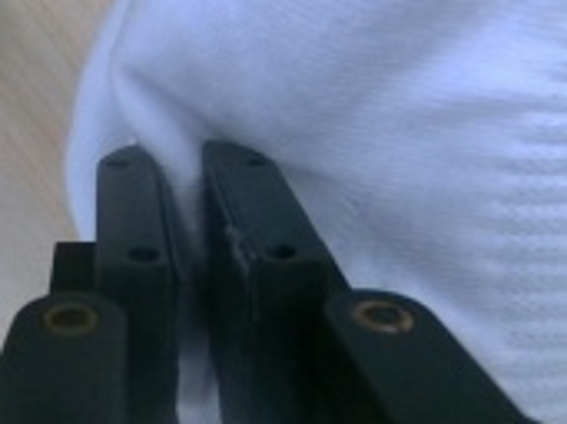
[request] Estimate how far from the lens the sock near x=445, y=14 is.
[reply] Roughly 0.102 metres.
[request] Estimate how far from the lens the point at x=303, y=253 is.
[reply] Roughly 0.077 metres.
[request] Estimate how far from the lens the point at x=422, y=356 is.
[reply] Roughly 0.068 metres.
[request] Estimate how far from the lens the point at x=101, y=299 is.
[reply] Roughly 0.071 metres.
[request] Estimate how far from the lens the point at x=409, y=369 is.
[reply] Roughly 0.066 metres.
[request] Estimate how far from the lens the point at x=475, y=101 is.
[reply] Roughly 0.104 metres.
